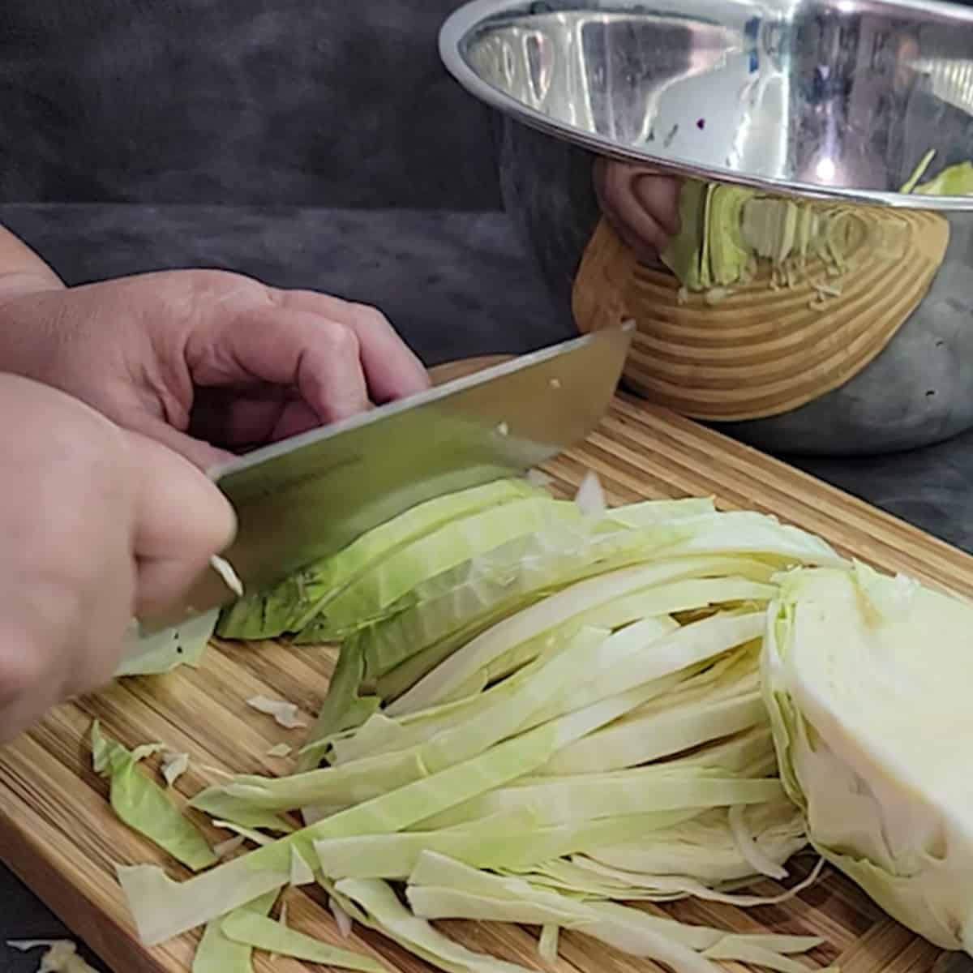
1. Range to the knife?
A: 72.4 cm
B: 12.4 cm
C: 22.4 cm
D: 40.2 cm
A
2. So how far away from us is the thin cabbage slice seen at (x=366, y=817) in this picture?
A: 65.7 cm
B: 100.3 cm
A
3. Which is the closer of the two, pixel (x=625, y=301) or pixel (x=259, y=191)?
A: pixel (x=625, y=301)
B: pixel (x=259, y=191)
A
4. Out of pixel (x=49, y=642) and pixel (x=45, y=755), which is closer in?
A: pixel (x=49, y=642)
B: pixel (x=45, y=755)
A
